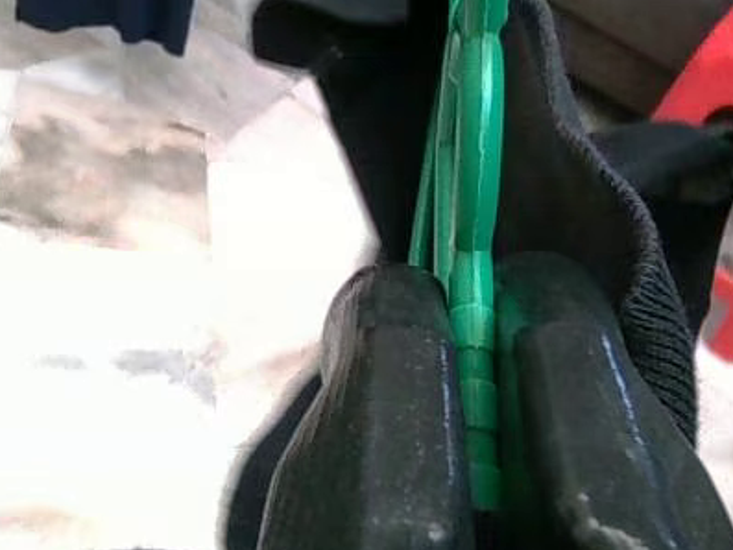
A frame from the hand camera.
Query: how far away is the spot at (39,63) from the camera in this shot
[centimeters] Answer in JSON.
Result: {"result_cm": 130.4}
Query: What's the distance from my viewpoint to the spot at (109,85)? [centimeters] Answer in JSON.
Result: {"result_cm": 129.3}
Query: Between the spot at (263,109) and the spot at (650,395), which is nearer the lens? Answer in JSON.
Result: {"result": "spot at (650,395)"}
